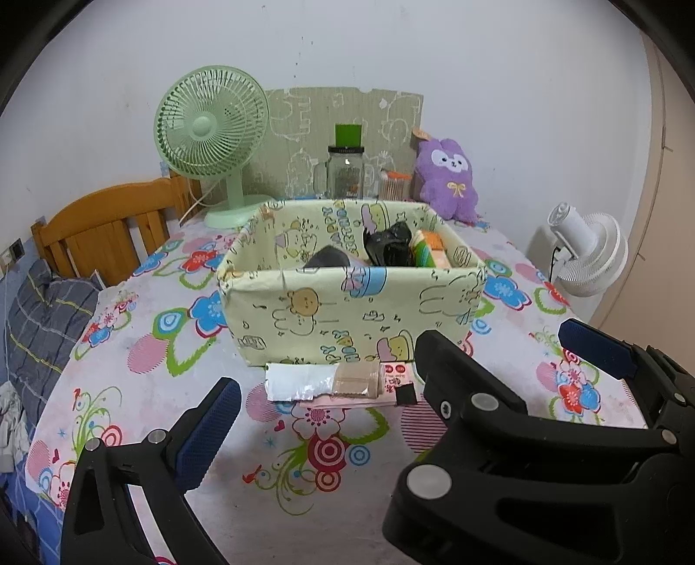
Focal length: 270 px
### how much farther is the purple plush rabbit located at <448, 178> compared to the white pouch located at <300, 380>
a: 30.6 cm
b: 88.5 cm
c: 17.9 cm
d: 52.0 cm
a

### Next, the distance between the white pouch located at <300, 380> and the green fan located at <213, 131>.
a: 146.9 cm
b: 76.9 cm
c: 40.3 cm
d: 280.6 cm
c

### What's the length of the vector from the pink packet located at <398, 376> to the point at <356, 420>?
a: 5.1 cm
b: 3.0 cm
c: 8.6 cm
a

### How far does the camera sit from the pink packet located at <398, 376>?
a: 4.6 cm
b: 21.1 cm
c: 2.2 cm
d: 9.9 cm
b

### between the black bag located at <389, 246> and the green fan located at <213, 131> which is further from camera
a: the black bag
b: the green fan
b

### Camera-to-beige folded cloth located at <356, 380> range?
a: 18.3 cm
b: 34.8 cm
a

